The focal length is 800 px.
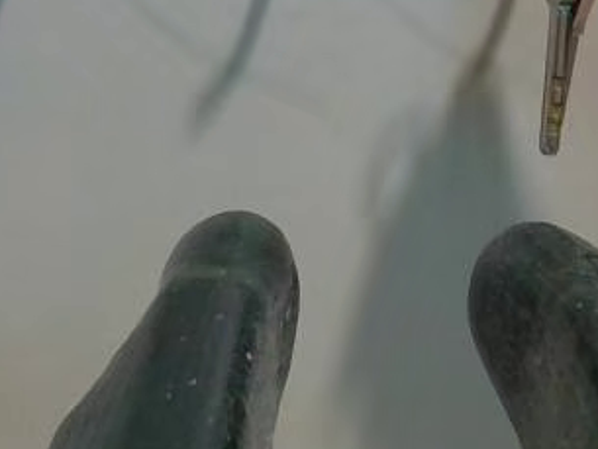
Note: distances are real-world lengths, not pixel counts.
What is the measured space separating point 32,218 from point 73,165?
1.7 centimetres

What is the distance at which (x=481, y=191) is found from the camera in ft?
0.708

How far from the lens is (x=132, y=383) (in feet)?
0.217

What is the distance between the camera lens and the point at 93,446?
62mm

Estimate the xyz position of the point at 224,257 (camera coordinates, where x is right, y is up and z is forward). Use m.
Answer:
(-0.008, -0.003, 0.084)

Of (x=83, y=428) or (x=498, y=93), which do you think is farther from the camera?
(x=498, y=93)

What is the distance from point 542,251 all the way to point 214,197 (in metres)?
0.126

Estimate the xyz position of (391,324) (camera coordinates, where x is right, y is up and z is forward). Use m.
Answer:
(0.026, -0.027, 0.222)

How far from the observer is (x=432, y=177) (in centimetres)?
21.3

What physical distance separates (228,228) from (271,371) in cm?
2.2

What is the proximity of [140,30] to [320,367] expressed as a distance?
0.102 m

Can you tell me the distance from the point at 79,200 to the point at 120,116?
2.4 cm

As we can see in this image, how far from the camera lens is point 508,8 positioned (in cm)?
20.5

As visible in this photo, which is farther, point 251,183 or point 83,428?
point 251,183

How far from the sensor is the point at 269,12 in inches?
7.80

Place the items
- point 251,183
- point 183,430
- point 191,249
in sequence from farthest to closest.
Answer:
point 251,183 > point 191,249 > point 183,430

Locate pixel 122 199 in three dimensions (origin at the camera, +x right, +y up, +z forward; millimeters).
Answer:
(-45, 7, 205)

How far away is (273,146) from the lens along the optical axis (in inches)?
8.12

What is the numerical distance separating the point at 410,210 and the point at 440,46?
44 millimetres

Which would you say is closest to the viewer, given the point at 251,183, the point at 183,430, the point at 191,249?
the point at 183,430

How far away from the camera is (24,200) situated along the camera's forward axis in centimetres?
20.3

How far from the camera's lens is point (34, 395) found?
0.216 meters

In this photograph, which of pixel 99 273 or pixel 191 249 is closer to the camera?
pixel 191 249
